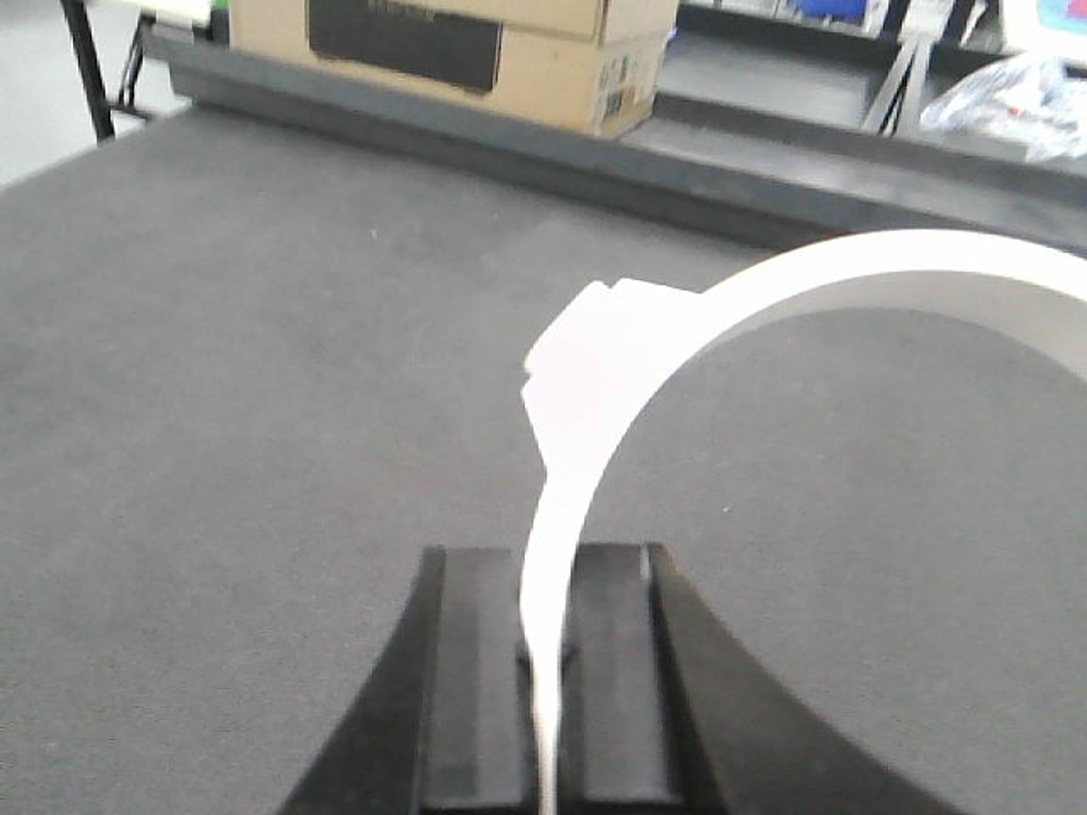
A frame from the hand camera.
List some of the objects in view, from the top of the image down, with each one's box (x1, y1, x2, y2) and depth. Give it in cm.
- cardboard box: [231, 0, 676, 136]; 86.5 cm
- clear plastic bag: [921, 53, 1087, 161]; 131.9 cm

